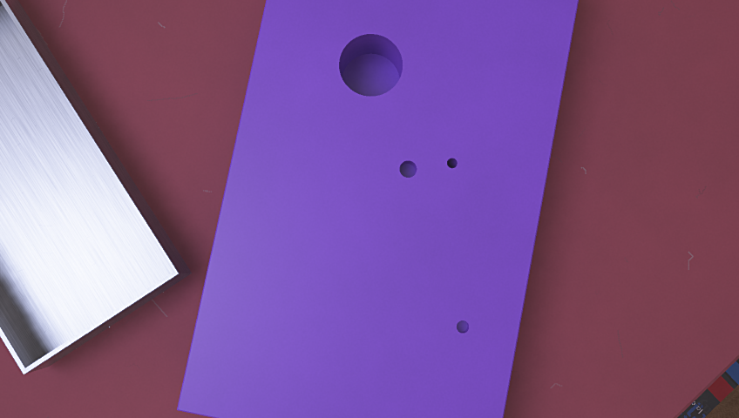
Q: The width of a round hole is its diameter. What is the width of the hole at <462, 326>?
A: 0.5 cm
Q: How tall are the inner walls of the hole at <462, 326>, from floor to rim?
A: 0.5 cm
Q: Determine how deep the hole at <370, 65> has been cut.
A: 2.6 cm
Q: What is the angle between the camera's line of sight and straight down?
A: 5°
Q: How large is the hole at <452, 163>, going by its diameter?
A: 0.4 cm
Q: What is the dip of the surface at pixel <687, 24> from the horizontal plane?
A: 0°
